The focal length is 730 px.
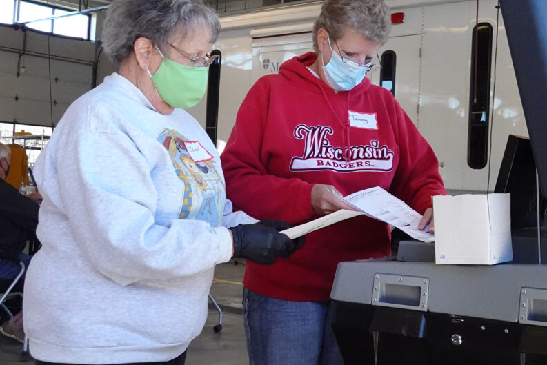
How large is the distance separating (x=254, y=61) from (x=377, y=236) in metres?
5.11

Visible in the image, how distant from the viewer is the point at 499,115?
5281 mm

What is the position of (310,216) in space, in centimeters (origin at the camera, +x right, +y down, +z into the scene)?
(9, 8, 170)

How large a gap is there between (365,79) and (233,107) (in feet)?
17.1

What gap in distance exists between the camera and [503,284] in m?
1.18

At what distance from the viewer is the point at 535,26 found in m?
1.22

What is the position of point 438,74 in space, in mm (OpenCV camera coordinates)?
(1277, -838, 5642)

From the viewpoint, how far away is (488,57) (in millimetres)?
5405

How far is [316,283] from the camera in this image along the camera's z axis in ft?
5.70

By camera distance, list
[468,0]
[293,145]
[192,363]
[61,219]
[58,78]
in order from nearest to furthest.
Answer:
[61,219] → [293,145] → [192,363] → [468,0] → [58,78]

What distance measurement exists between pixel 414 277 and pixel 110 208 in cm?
54

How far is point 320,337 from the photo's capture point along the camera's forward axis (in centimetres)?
176

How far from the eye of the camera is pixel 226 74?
7124 mm

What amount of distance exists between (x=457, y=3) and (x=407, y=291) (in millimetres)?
4630

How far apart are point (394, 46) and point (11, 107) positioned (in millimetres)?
13365

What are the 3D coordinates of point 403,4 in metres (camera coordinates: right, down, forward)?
(1.03, -1.41, 5.81)

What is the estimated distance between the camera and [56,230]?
1311mm

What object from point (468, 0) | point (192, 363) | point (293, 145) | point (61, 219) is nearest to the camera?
point (61, 219)

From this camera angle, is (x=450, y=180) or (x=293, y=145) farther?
(x=450, y=180)

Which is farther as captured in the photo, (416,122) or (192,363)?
(416,122)

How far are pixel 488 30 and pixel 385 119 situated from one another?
3820 mm

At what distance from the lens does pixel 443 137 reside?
219 inches
